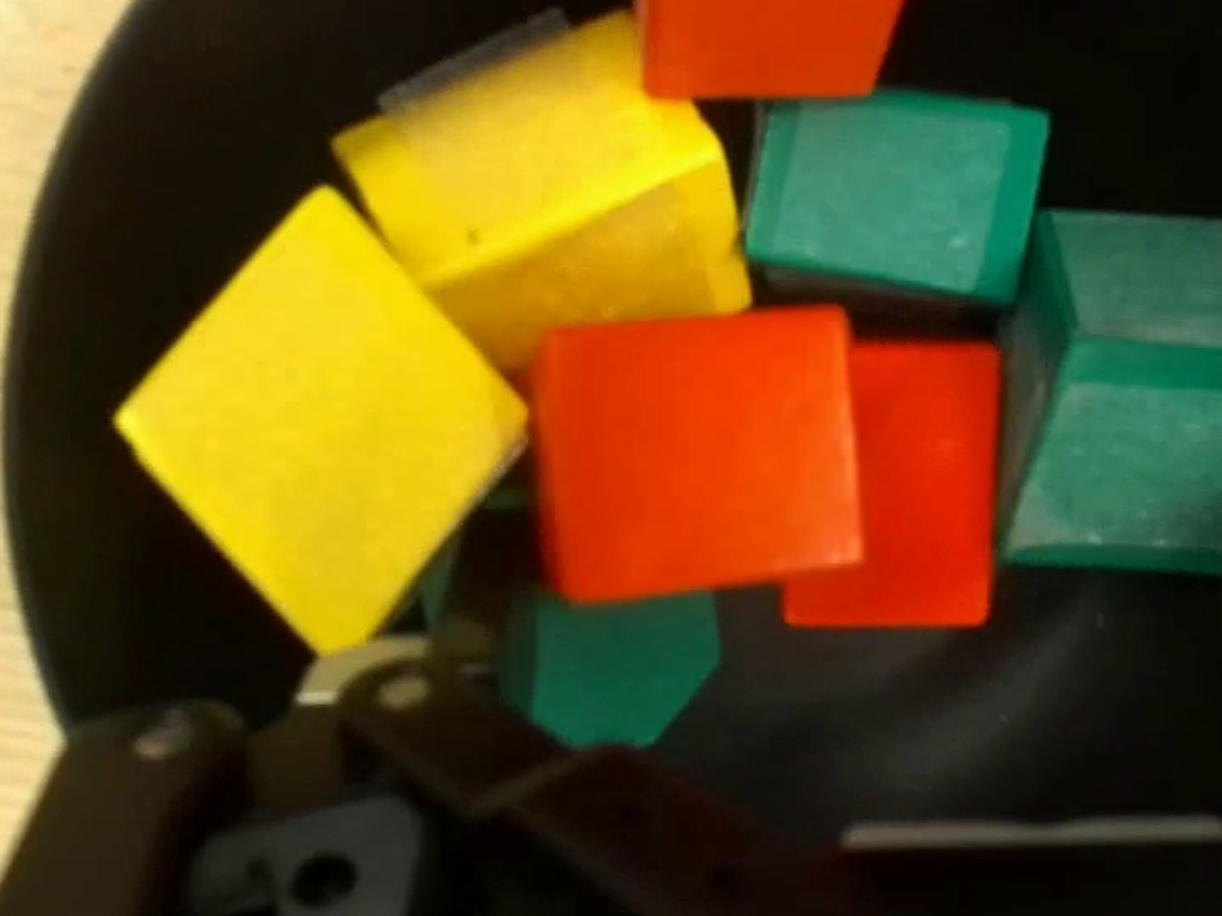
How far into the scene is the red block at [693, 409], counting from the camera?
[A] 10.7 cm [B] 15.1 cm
[B]
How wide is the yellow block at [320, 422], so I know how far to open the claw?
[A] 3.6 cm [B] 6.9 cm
[A]
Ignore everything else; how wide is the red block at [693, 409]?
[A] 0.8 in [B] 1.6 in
[B]
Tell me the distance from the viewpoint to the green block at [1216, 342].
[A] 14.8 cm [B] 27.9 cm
[A]
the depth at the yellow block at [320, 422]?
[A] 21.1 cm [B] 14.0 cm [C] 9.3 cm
[B]
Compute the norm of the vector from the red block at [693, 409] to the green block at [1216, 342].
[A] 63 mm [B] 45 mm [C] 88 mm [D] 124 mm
[A]
